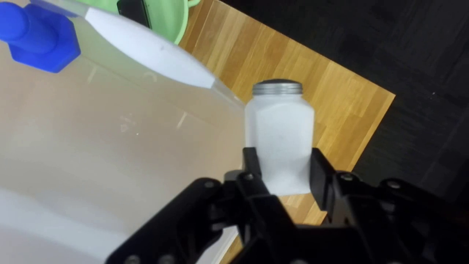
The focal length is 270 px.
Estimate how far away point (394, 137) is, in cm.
146.9
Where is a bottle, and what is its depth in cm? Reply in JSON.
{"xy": [280, 128], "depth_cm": 15.5}
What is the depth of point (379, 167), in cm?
151.2
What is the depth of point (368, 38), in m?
1.28
